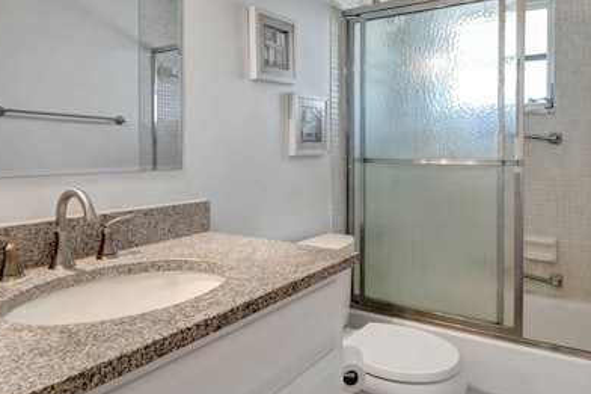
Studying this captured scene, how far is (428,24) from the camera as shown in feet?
6.53

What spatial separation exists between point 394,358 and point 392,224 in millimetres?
785

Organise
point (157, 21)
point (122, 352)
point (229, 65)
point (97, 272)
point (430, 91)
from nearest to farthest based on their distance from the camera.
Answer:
point (122, 352)
point (97, 272)
point (157, 21)
point (229, 65)
point (430, 91)

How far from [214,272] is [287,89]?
1012 mm

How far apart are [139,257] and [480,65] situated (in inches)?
60.0

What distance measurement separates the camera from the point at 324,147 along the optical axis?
6.95 ft

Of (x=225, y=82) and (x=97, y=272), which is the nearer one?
(x=97, y=272)

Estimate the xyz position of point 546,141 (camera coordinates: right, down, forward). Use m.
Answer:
(1.42, -0.31, 2.39)

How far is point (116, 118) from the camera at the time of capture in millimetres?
1298

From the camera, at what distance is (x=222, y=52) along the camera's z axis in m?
1.57

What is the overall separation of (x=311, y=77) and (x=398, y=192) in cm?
70

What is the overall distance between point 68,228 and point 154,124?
15.2 inches

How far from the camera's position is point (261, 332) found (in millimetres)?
876

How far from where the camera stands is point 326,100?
2111 millimetres

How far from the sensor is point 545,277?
2.49 metres

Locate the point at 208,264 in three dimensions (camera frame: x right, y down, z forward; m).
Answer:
(-0.20, 0.16, 1.12)

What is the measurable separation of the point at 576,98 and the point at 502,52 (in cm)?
86

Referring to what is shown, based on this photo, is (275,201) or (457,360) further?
(275,201)

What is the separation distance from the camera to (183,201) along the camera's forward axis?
58.4 inches

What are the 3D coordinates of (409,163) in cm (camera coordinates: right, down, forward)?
(55, -16, 212)

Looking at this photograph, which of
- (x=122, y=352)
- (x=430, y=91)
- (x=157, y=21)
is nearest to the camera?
(x=122, y=352)

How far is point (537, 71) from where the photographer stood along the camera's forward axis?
2391 mm
